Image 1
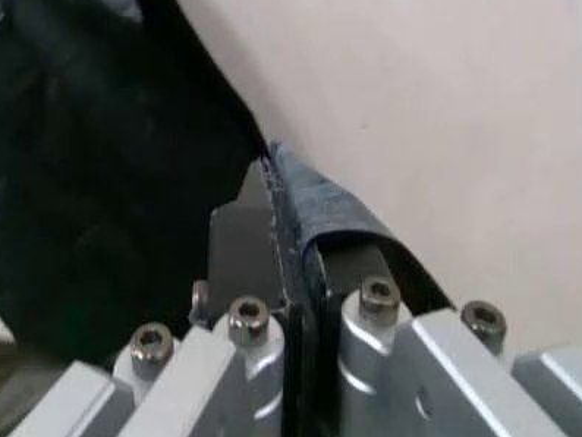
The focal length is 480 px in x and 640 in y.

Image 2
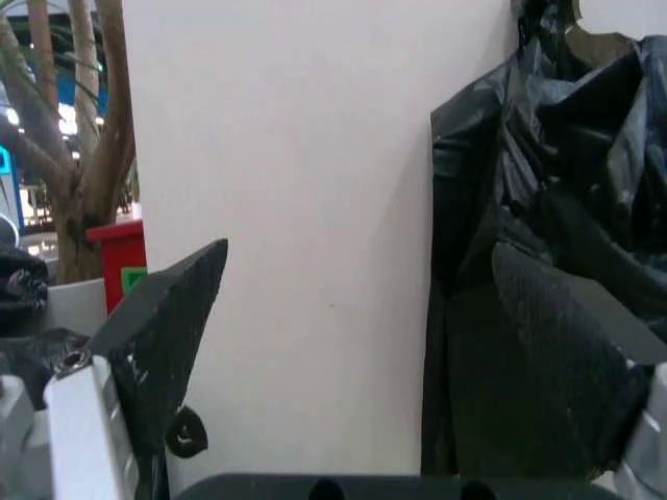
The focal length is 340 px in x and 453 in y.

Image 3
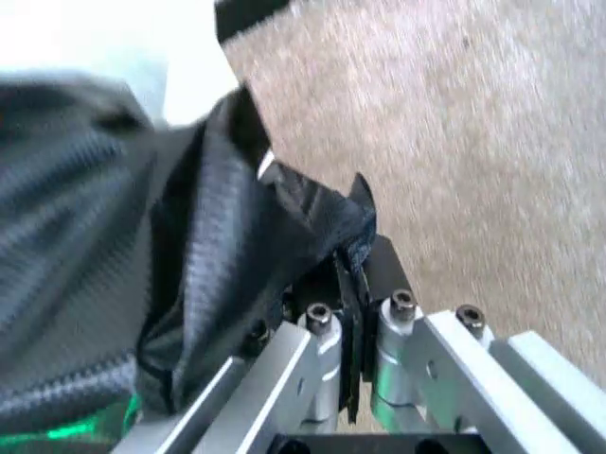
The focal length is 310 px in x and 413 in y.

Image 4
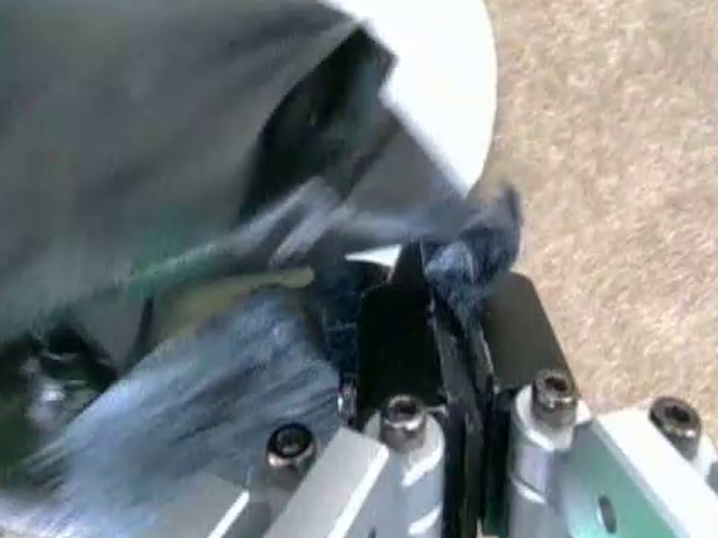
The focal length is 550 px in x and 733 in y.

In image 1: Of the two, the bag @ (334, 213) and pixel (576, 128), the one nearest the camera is the bag @ (334, 213).
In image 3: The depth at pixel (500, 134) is 13 inches.
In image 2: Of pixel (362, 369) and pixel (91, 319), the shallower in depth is pixel (362, 369).
